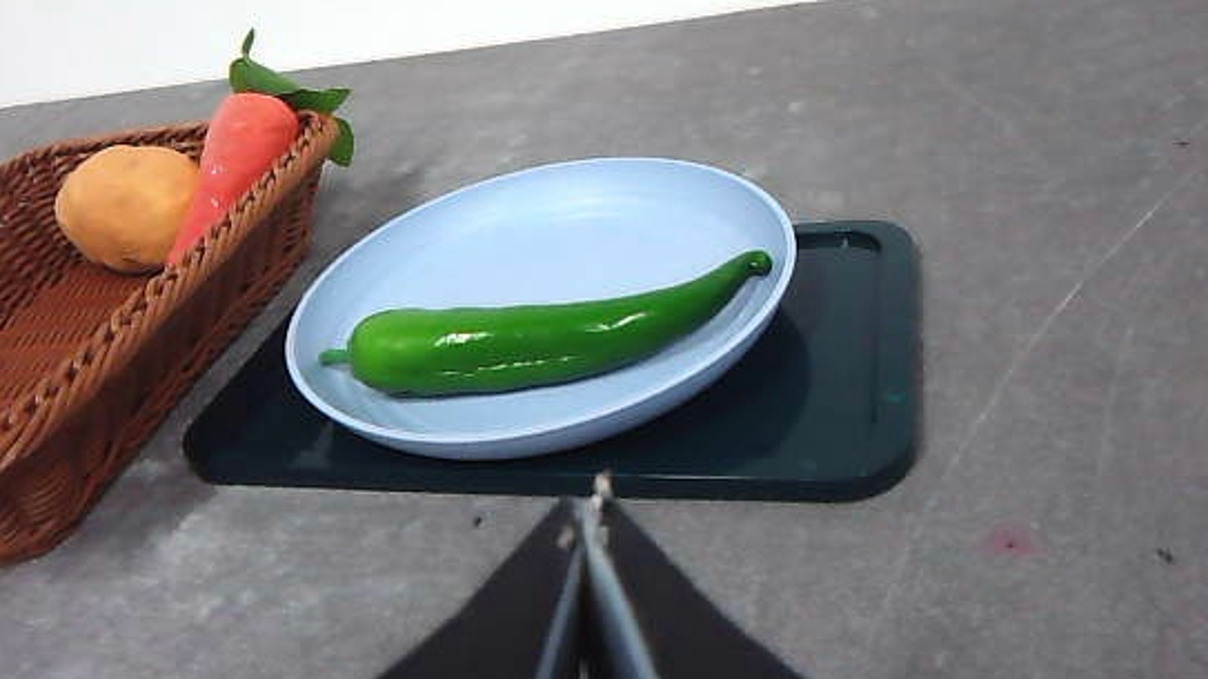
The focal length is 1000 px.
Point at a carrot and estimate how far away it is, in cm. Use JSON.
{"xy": [252, 128], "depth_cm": 46.4}
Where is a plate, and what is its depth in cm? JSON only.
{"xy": [619, 223], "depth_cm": 44.1}
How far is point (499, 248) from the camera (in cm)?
44.4
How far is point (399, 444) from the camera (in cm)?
31.7
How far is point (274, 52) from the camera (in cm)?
79.6
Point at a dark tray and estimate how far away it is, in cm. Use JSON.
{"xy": [813, 421], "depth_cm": 32.0}
